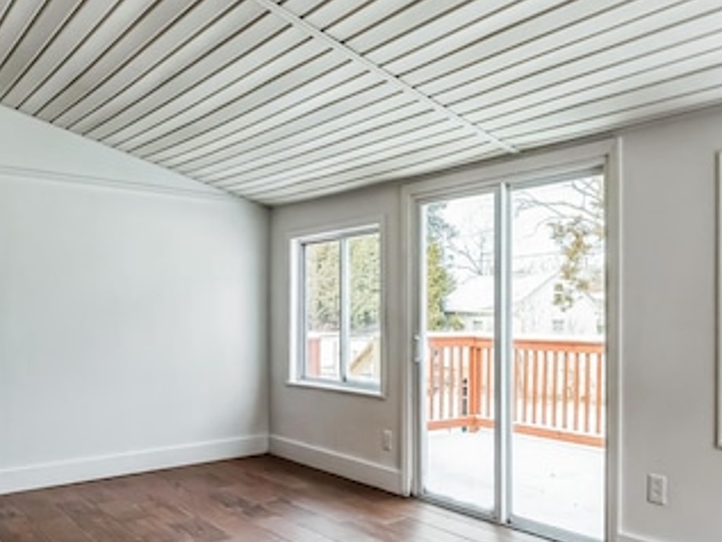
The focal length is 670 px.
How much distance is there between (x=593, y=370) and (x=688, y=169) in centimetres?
240

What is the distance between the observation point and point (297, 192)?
5.48 meters

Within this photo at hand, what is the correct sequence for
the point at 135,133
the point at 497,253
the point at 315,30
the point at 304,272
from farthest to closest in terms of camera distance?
the point at 304,272, the point at 135,133, the point at 497,253, the point at 315,30

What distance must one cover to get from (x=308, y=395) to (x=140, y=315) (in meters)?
1.44

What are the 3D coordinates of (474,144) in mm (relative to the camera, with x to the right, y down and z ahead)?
(670, -719, 3820)

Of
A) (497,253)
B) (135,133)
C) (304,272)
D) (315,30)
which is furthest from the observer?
(304,272)

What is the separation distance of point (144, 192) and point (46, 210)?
0.69 metres

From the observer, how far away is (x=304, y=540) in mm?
3644

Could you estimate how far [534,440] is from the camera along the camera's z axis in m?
5.44

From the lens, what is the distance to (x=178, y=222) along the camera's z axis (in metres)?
5.63

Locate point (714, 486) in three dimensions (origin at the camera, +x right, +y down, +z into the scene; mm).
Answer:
(1600, 976, 2792)

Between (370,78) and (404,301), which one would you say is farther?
(404,301)

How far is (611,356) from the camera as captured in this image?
3.24 metres

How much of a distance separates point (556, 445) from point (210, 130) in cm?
353

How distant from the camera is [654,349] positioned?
3.07 metres

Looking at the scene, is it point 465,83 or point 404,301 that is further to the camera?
point 404,301

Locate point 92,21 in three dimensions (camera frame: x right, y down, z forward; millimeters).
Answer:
(-1217, -1146, 3355)

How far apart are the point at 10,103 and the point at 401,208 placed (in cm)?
267

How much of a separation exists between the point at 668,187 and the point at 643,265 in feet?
1.27

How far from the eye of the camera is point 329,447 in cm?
528

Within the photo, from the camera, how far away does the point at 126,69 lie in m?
3.84

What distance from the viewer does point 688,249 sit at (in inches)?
116
